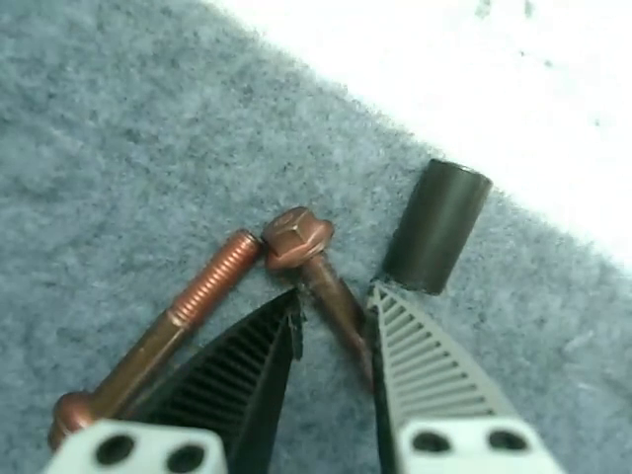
the spot at column 151, row 137 depth value = 116 millimeters
the spot at column 355, row 298 depth value = 130 millimeters
the spot at column 153, row 21 depth value = 111 millimeters
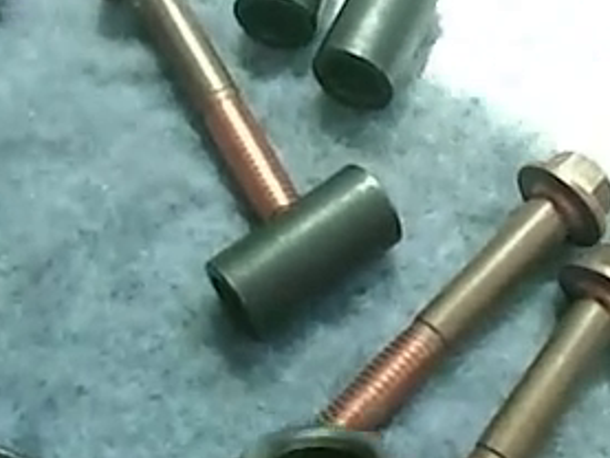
the spot at column 496, row 188 depth value = 201 millimeters
the spot at column 241, row 203 depth value = 201 millimeters
the spot at column 467, row 428 depth value = 178 millimeters
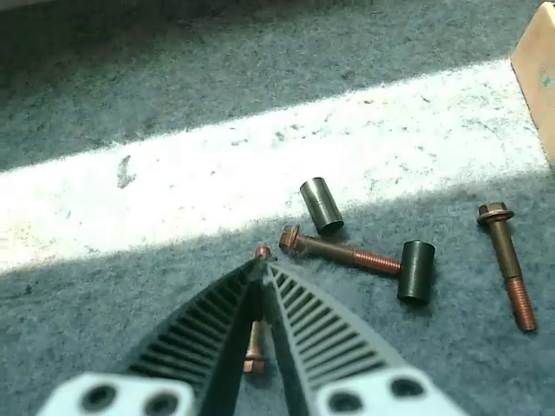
the spot at column 306, row 363 depth value = 84 millimeters
the spot at column 206, row 143 depth value = 294 millimeters
the spot at column 68, row 176 depth value = 292 millimeters
